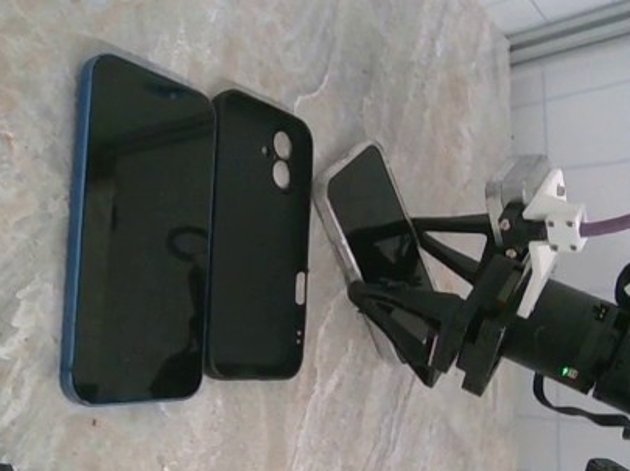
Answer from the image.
### If the dark phone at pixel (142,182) were knocked straight sideways toward the closer of the photo's left and right edges, which edge would it head for, right or left?
left

### Of the two upright gridlines in a rule-of-thirds overlay, which one, left or right, is closer to the dark phone?
left

